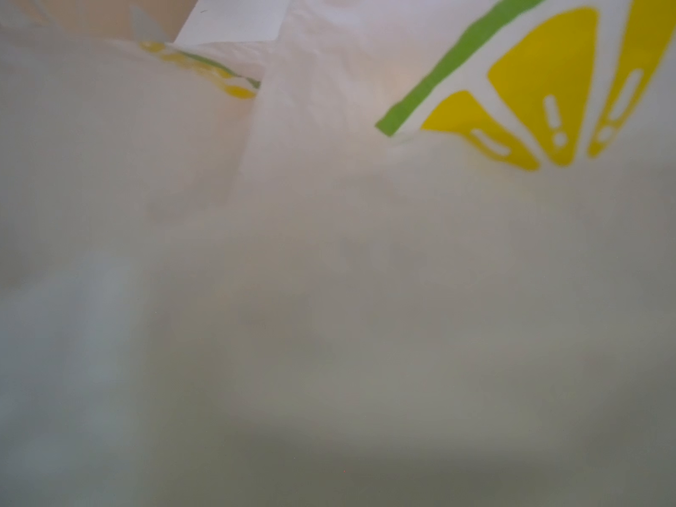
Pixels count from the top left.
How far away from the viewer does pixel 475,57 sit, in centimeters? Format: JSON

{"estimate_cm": 9}

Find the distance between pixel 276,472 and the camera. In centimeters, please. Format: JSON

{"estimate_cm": 8}

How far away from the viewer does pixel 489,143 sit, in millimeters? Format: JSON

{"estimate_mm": 98}

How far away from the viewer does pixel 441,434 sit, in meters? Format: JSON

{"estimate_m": 0.09}

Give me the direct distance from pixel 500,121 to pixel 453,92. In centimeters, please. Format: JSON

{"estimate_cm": 2}

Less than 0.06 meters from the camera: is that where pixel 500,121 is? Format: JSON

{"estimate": false}

